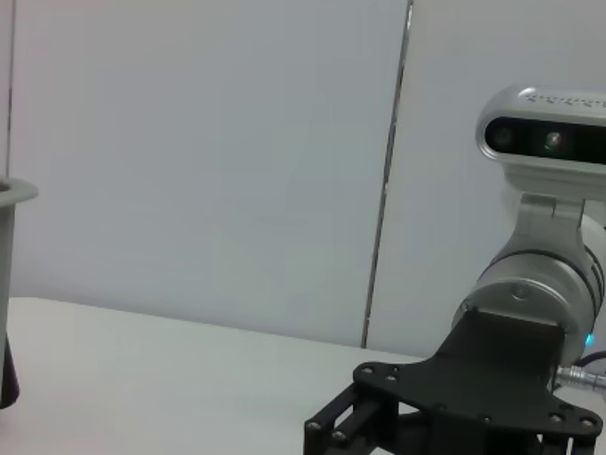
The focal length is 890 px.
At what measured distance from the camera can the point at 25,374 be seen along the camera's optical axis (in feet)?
2.26

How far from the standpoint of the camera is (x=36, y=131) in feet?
3.03

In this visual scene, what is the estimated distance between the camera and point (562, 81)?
83.2 cm

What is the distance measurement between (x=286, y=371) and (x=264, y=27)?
1.100ft

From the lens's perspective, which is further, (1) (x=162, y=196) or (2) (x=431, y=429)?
(1) (x=162, y=196)

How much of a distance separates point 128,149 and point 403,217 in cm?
28.6

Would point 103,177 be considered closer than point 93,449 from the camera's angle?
No

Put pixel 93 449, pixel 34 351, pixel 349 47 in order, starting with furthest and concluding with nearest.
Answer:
pixel 349 47, pixel 34 351, pixel 93 449

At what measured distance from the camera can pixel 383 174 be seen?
875mm

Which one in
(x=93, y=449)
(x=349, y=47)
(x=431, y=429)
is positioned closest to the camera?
(x=431, y=429)

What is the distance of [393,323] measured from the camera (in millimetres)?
890

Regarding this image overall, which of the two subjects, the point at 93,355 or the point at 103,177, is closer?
the point at 93,355

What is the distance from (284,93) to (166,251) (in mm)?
200

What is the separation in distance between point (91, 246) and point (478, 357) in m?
0.59

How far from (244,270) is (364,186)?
5.81 inches

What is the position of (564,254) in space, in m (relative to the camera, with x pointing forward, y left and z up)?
(0.470, -0.135, -0.014)

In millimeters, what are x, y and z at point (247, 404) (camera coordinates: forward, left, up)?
(685, 43, -137)

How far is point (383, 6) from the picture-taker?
85.8 cm

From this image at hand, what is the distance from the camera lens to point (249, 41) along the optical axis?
0.88 meters

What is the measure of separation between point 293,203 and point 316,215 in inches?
1.03

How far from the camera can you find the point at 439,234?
2.864 feet

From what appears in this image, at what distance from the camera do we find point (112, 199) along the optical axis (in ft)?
3.02

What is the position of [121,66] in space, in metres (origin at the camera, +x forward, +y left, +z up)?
(0.902, 0.181, 0.160)
